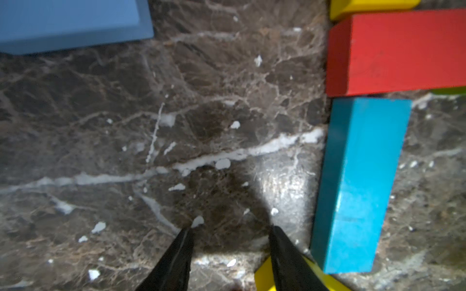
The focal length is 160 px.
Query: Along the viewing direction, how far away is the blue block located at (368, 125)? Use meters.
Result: 0.073 meters
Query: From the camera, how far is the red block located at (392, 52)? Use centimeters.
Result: 6.7 centimeters
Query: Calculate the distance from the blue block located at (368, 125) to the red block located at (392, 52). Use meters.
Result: 0.029 meters
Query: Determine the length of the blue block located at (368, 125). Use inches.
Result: 3.4 inches
